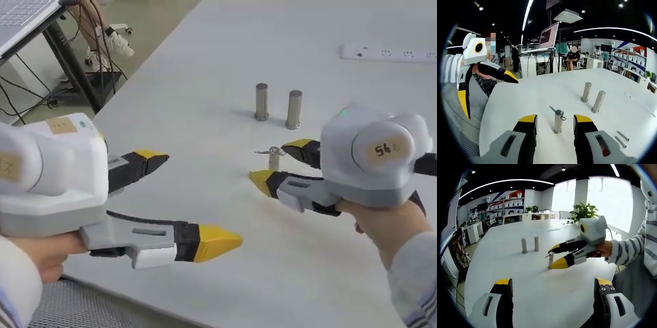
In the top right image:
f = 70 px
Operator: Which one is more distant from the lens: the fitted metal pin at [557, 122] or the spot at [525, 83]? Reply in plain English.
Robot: Measured from the camera, the farther of the fitted metal pin at [557, 122] and the spot at [525, 83] is the spot at [525, 83].
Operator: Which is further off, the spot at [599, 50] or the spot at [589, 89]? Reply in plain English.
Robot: Seen from the camera, of the spot at [599, 50] and the spot at [589, 89] the further one is the spot at [599, 50].
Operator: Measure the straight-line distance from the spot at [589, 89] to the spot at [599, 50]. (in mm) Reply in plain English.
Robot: The spot at [589, 89] and the spot at [599, 50] are 4569 millimeters apart.
